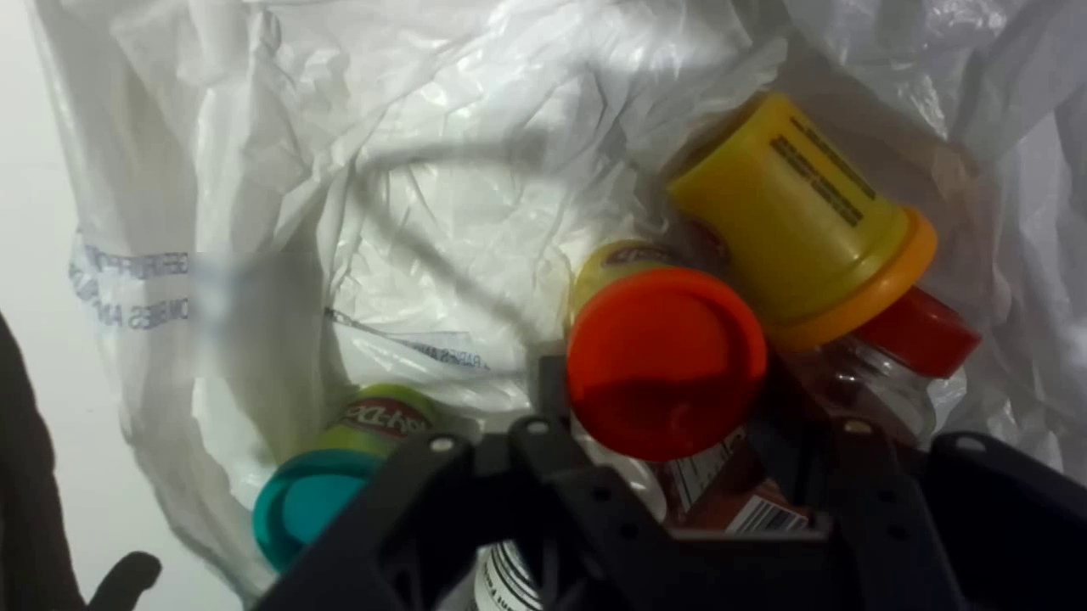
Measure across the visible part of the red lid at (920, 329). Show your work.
Actual span ≈ 1.9 cm
Edge pixels: (900, 362), (939, 301)
Apparent span = √((939 − 900)² + (362 − 301)²) = 72 px
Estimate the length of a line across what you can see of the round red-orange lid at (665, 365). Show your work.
Actual span ≈ 4.9 cm
Edge pixels: (629, 275), (700, 451)
Apparent span = √((700 − 629)² + (451 − 275)²) = 190 px
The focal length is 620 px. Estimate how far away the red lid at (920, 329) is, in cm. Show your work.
Distance = focal length × actual span ÷ apparent span = 620 × 1.9 ÷ 72 = 16.4 cm
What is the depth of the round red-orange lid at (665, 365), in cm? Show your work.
Distance = focal length × actual span ÷ apparent span = 620 × 4.9 ÷ 190 = 16.0 cm
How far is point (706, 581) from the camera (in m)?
0.076
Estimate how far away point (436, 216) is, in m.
0.192
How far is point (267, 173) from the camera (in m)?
0.166
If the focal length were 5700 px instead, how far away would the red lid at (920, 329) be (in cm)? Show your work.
Distance = focal length × actual span ÷ apparent span = 5700 × 1.9 ÷ 72 = 150.4 cm
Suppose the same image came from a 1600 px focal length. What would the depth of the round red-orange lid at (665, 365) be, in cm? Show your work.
Distance = focal length × actual span ÷ apparent span = 1600 × 4.9 ÷ 190 = 41.3 cm
